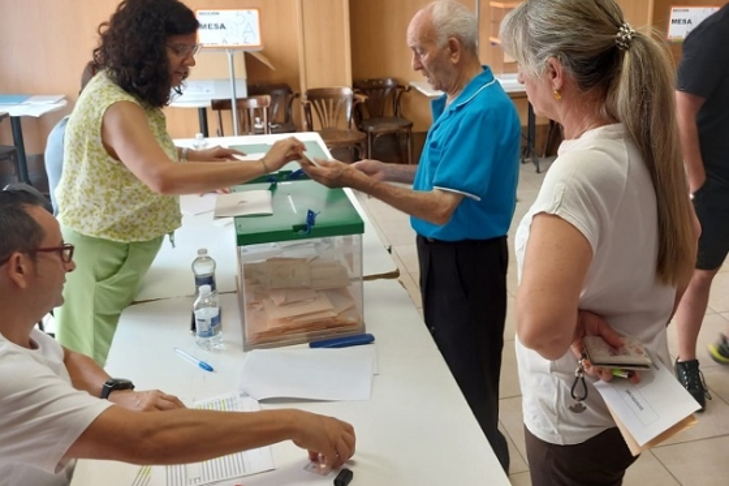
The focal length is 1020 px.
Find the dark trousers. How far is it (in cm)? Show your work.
Position in the image: (469, 319)
Endpoints: (456, 241), (505, 471)
Size in the image = √((505 − 456)² + (471 − 241)²) = 235 px
True size ≈ 73.5 cm
Depth = focal length × true size ÷ size in the image = 1020 × 73.5 ÷ 235 = 319.0 cm
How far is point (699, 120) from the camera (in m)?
3.551
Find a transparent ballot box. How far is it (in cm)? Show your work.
Position in the image: (300, 266)
Endpoints: (292, 343), (309, 180)
Size in the image = √((309 − 292)² + (343 − 180)²) = 164 px
True size ≈ 45.3 cm
Depth = focal length × true size ÷ size in the image = 1020 × 45.3 ÷ 164 = 281.7 cm
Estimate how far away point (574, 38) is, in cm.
220.4
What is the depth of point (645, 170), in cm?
222.1
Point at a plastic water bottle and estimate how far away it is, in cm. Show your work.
Position in the image: (207, 319)
Endpoints: (205, 284), (210, 348)
Size in the image = √((210 − 205)² + (348 − 284)²) = 64 px
True size ≈ 17.7 cm
Depth = focal length × true size ÷ size in the image = 1020 × 17.7 ÷ 64 = 282.1 cm
